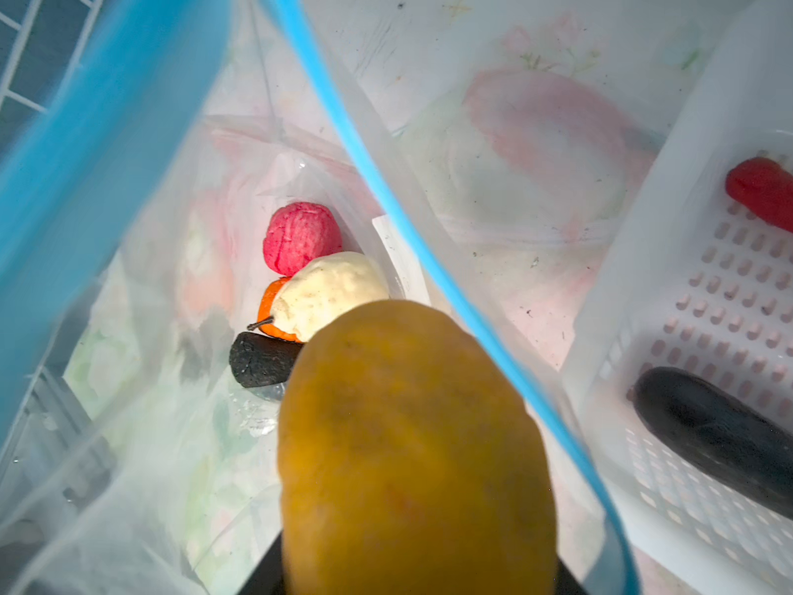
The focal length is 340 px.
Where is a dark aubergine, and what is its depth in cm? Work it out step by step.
Location: (730, 443)
Edges: (737, 491), (778, 428)
Size in pixels = sqrt((778 - 737)^2 + (491 - 428)^2) = 75 px
Physical size ≈ 3.7 cm
Depth = focal length * physical size / size in pixels = 340 * 3.7 / 75 = 16.8 cm
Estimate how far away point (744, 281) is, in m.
0.21
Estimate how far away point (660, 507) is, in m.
0.14
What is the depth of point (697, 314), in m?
0.22
